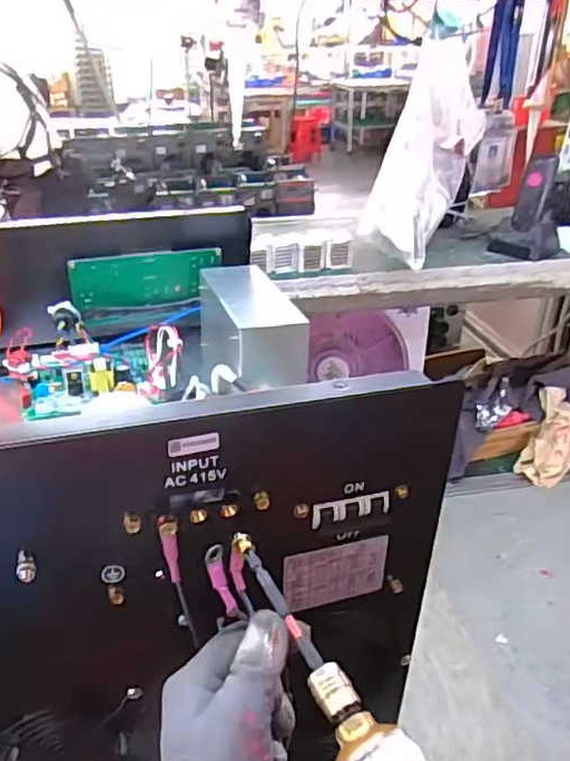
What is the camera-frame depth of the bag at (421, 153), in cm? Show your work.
Opposite edges: (465, 44), (387, 260)
Physical size parallel to the image plane ≈ 29.3 cm
Size in the image = sqrt((465 - 387)^2 + (260 - 44)^2) = 230 px
Focal length ≈ 650 px
Distance = focal length * physical size / size in the image = 650 * 29.3 / 230 = 82.8 cm
